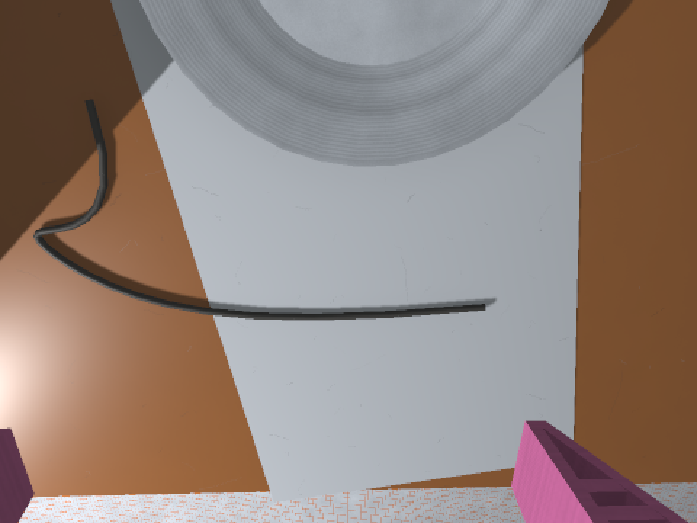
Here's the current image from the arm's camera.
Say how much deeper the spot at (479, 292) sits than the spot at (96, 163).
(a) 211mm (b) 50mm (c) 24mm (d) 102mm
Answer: (b)
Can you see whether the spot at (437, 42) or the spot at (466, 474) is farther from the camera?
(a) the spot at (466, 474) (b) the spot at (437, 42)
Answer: (a)
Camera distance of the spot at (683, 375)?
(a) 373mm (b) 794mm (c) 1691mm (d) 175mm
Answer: (a)
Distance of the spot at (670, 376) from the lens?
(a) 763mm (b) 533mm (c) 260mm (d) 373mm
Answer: (d)
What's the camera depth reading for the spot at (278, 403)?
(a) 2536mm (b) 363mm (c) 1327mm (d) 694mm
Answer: (b)
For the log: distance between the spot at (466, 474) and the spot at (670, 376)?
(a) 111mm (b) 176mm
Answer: (b)
